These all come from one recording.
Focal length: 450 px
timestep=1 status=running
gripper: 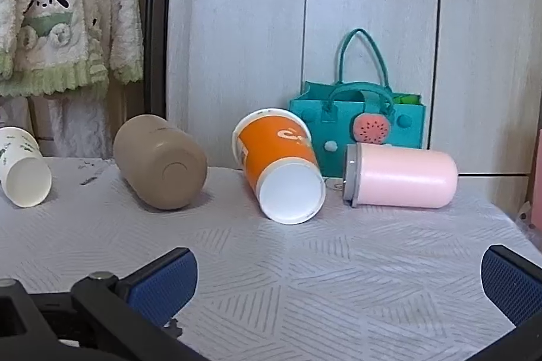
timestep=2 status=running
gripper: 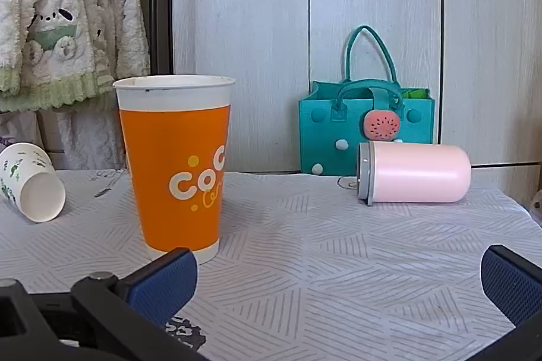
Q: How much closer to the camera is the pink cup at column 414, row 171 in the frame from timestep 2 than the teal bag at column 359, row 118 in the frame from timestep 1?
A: 498mm
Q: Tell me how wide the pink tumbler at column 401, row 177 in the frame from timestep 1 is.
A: 60mm
